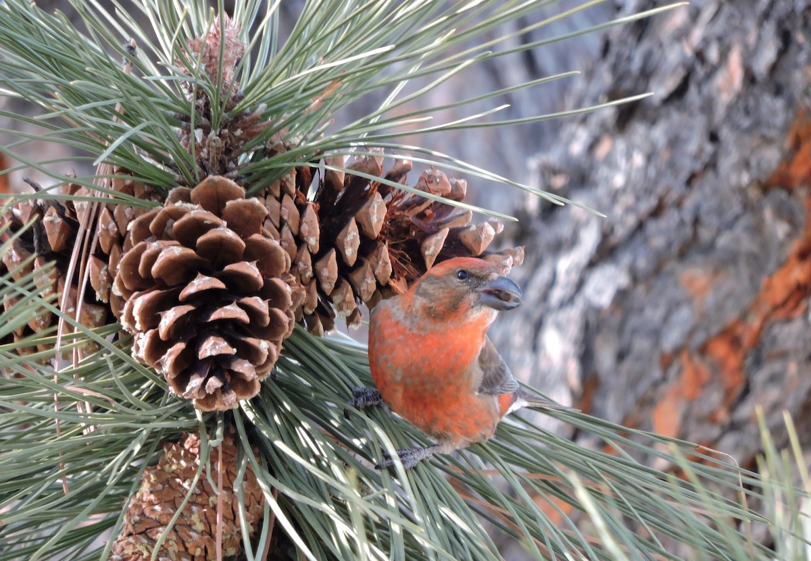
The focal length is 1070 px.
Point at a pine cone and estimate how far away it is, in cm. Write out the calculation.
Position in the image: (207, 293)
Edge pixels: (194, 188), (222, 408)
Span in pixels = sqrt((222 - 194)^2 + (408 - 188)^2) = 222 px
True span ≈ 8.6 cm
Distance = focal length * true span / span in pixels = 1070 * 8.6 / 222 = 41.5 cm
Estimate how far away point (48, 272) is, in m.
0.43
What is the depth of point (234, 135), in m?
0.45
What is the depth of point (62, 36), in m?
0.43
